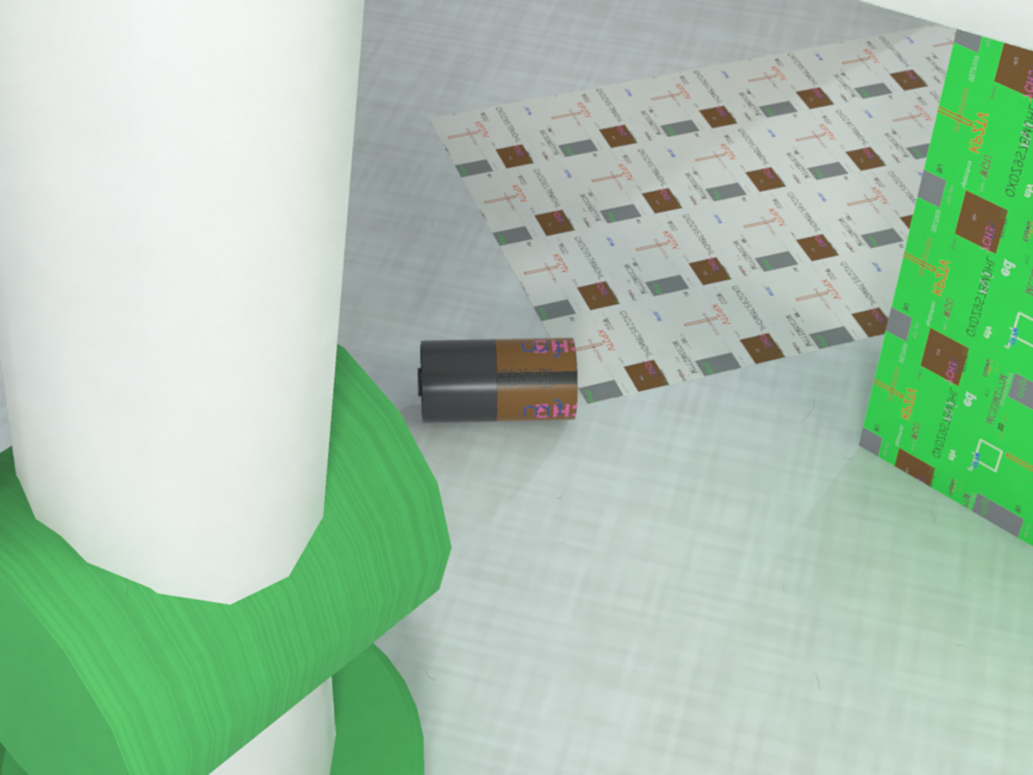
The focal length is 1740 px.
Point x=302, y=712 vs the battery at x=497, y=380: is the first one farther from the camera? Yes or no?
No
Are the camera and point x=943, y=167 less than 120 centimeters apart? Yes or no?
Yes
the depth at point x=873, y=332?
74.4 centimeters
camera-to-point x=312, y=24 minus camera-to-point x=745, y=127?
-54.0 centimeters
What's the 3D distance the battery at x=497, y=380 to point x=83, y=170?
36.5 centimeters
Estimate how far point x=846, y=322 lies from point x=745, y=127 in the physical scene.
14.5 centimeters
